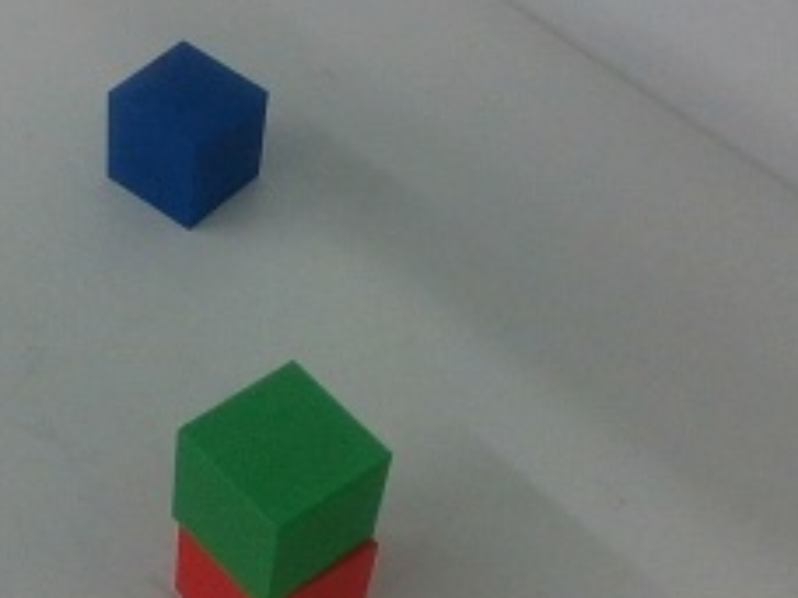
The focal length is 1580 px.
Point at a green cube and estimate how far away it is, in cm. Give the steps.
Position in the image: (281, 466)
Edge pixels: (212, 410), (344, 550)
Size in pixels = sqrt((344 - 212)^2 + (550 - 410)^2) = 192 px
Real size: about 6.4 cm
Depth = focal length * real size / size in pixels = 1580 * 6.4 / 192 = 52.7 cm
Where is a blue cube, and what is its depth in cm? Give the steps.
Position in the image: (180, 106)
Edge pixels: (117, 87), (251, 176)
Size in pixels = sqrt((251 - 117)^2 + (176 - 87)^2) = 161 px
Real size: about 7.0 cm
Depth = focal length * real size / size in pixels = 1580 * 7.0 / 161 = 68.7 cm
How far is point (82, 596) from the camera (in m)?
0.57
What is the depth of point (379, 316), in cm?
66.5
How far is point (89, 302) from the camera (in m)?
0.66
